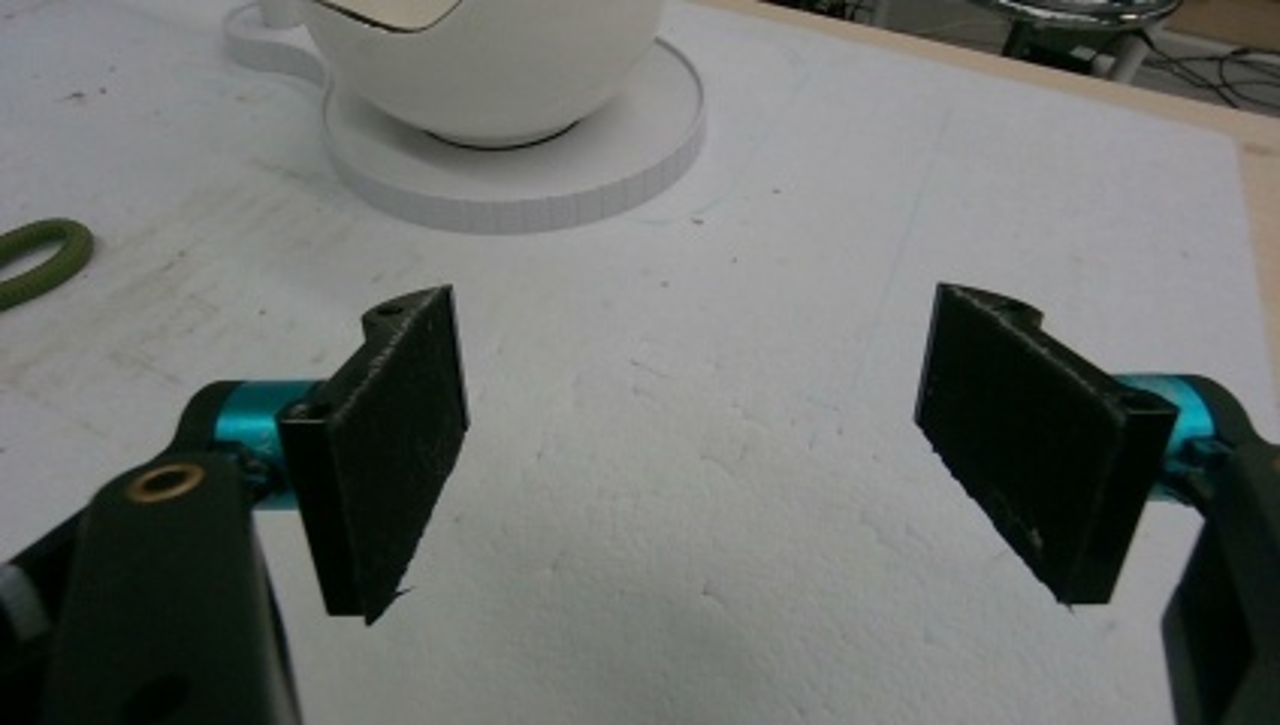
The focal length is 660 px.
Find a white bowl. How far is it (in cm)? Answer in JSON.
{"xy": [487, 70], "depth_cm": 21.2}
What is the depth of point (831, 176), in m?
0.275
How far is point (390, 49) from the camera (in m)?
0.206
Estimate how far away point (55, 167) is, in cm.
26.8
